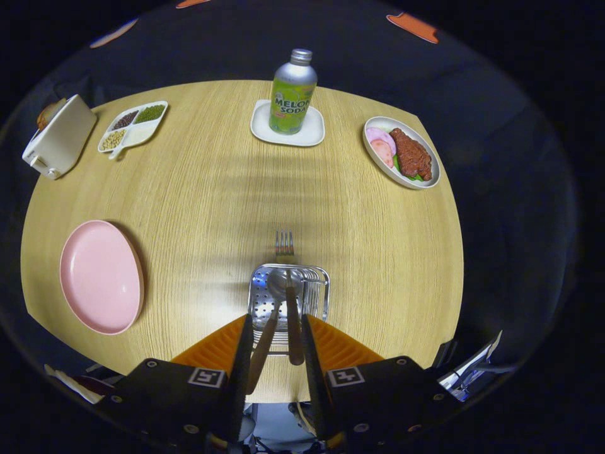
Based on this photo, what's the distance between the spot at pixel column 227, row 191 and the fork at column 284, row 242? Give it in mm. No need to be exact.
Answer:
roughly 122 millimetres
The green soda bottle at column 292, row 93 is how far from the camera? Give it in mm. No need to be exact.
Answer:
roughly 229 millimetres
Tell me how far into the scene the fork at column 284, row 242 sits, measured from the camera. Give it in mm. No need to be exact.
Answer:
roughly 285 millimetres
Give the depth of the white coaster at column 312, row 133 relative to the camera. Give it in mm. No need to be exact.
Answer:
roughly 346 millimetres
How far back from the lens is the spot at pixel column 142, row 244? Give it in mm. No need to be exact.
Answer:
roughly 238 millimetres
